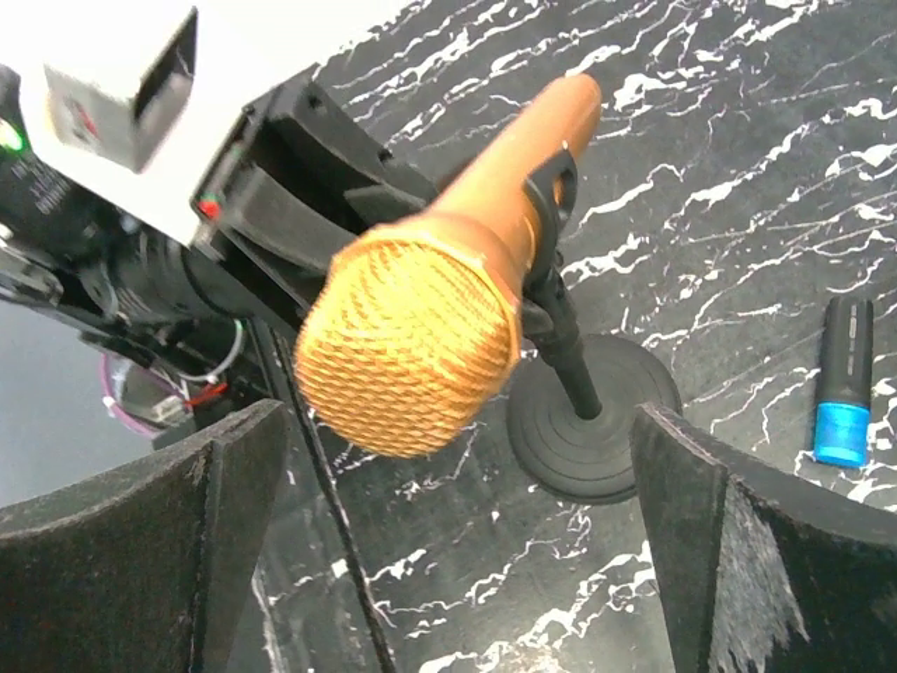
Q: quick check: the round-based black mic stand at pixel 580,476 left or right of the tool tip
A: Right
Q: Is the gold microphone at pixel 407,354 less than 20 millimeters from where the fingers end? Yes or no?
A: No
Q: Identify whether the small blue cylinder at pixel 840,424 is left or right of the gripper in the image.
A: Right
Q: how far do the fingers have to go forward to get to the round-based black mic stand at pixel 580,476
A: Approx. 9.6 centimeters
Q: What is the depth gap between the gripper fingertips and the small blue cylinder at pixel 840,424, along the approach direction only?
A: Approx. 9.9 centimeters
